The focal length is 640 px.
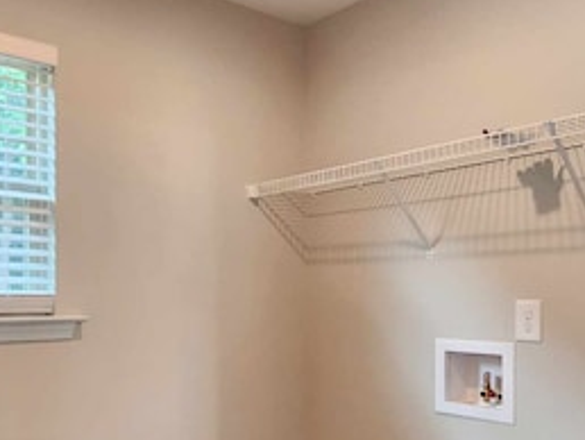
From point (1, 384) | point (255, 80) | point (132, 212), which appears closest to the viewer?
point (1, 384)

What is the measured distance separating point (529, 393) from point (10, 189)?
1737 mm

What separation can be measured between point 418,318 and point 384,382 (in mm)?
298

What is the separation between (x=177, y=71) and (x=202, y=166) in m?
0.36

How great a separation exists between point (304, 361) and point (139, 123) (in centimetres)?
120

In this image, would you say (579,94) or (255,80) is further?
(255,80)

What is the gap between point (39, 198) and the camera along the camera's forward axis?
205cm

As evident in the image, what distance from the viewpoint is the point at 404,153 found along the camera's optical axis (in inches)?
90.9

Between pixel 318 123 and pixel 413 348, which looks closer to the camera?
pixel 413 348

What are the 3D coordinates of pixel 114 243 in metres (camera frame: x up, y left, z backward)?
(-0.09, 0.62, -2.20)

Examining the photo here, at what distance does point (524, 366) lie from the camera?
78.7 inches

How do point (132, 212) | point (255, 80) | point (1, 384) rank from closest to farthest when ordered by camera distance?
point (1, 384) < point (132, 212) < point (255, 80)

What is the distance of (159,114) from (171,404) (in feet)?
3.48

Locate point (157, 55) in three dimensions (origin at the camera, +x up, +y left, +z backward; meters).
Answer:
(0.58, 0.50, -2.40)

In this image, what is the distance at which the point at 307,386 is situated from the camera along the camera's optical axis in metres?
2.72

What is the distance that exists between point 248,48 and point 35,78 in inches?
35.7

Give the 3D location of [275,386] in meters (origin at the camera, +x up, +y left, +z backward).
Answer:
(-0.71, 0.08, -2.62)

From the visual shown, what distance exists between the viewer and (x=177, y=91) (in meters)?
2.44

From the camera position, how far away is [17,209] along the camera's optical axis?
6.57 ft

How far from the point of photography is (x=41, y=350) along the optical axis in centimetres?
199

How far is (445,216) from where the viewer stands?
2272mm

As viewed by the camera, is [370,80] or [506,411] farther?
[370,80]

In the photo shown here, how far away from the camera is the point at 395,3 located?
2.55 m
